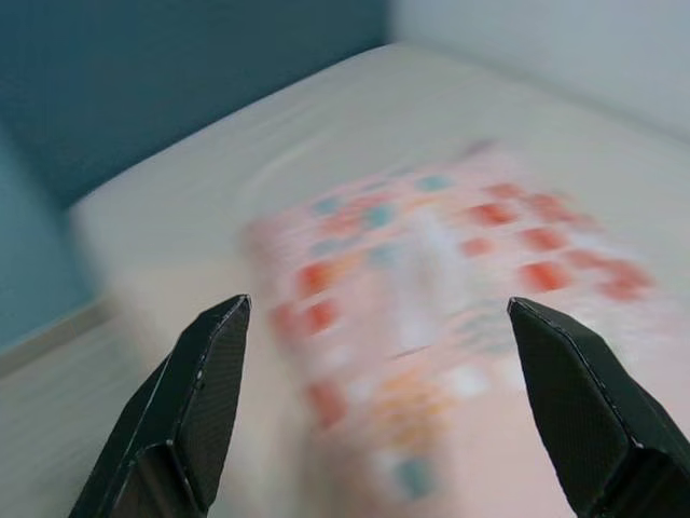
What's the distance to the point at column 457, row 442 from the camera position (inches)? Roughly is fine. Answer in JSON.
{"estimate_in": 11}
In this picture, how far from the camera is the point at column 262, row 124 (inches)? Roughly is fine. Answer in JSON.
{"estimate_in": 35}
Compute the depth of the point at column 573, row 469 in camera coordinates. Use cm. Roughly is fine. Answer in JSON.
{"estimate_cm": 8}
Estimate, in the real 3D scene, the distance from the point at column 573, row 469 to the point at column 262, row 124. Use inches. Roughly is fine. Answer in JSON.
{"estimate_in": 35}
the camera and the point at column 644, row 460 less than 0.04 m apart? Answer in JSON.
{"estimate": false}
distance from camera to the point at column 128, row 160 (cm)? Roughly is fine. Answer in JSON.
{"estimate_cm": 83}
